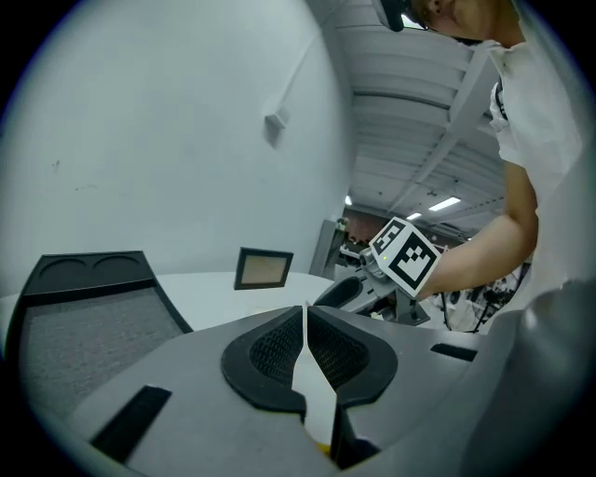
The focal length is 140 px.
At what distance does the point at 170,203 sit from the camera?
26.3cm

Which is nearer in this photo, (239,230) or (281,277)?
(281,277)

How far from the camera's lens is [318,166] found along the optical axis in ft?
3.069

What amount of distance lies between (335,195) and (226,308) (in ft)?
5.243

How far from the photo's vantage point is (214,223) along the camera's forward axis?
392 millimetres

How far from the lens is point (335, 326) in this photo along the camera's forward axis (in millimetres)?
74

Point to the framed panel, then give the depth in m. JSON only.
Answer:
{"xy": [263, 269], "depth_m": 0.362}

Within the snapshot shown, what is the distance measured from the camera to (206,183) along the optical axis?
33.2 centimetres

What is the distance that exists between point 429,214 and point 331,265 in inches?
162.50

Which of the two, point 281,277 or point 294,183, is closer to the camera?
point 281,277

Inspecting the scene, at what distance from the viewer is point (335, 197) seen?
1.639 metres

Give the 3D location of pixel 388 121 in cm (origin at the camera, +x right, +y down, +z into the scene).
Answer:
(122.9, -162.6, 145.0)

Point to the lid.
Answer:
(88, 312)

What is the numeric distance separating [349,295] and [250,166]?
48.9 centimetres

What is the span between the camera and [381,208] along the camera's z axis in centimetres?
460.4

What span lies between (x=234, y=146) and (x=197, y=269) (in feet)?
1.289

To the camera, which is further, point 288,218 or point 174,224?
point 288,218

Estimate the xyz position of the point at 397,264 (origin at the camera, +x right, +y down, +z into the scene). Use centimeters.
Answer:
(10.7, 3.0, 13.8)

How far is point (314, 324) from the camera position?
0.309ft
